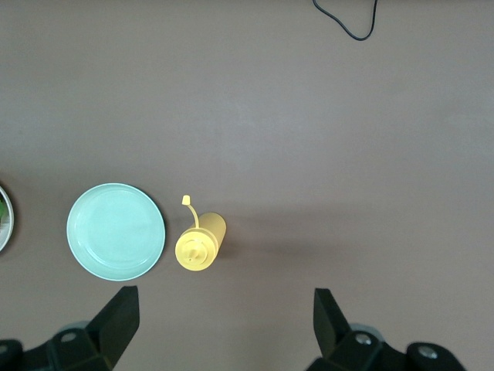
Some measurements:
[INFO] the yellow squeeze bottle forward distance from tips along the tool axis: 0.272 m
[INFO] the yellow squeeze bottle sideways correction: left: 0.062 m
